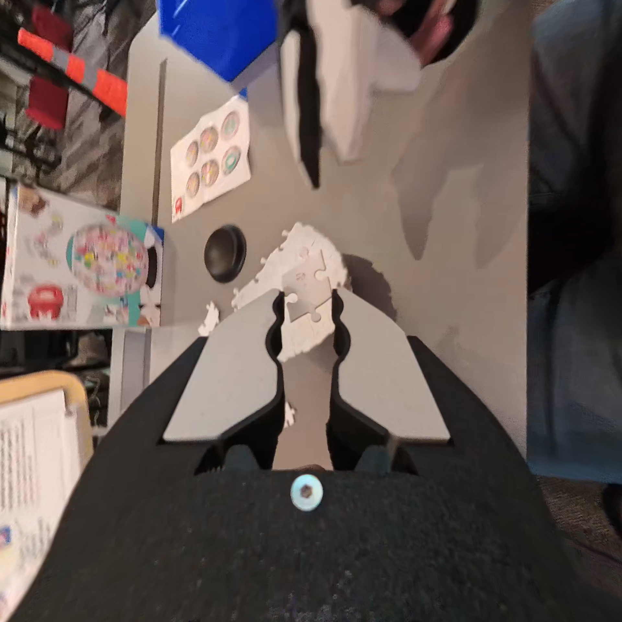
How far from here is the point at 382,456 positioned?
5.8 centimetres

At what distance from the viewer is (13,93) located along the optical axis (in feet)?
11.654

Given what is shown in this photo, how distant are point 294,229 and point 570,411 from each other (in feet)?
1.064

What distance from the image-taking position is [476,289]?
0.222 meters

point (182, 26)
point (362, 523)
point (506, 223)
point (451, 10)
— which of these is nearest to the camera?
point (362, 523)

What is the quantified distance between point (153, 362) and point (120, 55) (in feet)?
10.516

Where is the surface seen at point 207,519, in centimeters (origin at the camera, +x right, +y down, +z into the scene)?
(-1.8, 3.6, 4.5)

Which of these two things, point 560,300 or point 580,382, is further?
point 560,300

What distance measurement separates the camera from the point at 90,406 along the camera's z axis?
2.205 m

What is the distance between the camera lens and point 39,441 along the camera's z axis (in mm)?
358

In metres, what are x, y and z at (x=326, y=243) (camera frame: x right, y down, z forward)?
(0.014, -0.062, 0.240)

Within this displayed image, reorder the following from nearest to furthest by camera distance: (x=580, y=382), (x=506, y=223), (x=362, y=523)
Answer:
(x=362, y=523)
(x=506, y=223)
(x=580, y=382)

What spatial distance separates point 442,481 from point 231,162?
0.465 m

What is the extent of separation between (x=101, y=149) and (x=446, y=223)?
3343 mm

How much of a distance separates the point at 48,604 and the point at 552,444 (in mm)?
379

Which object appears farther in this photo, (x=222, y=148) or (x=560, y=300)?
(x=222, y=148)

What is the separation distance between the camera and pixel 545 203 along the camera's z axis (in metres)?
0.326

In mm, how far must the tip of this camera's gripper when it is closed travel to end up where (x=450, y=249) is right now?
162

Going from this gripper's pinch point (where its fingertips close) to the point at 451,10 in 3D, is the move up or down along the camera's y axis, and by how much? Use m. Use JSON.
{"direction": "up", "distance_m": 0.182}

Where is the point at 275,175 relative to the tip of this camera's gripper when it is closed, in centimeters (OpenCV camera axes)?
(-4.7, -17.4, 21.1)

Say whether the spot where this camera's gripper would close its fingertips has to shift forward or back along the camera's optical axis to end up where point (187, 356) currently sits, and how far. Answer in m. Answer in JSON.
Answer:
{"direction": "back", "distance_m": 0.058}

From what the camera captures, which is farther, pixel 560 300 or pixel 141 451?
pixel 560 300

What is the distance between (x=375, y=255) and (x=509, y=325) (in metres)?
0.131

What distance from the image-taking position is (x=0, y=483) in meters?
0.330

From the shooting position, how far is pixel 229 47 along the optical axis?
1.197 feet

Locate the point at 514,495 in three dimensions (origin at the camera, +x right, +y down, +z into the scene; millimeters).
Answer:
(41, 37, 52)

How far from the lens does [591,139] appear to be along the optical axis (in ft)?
0.879
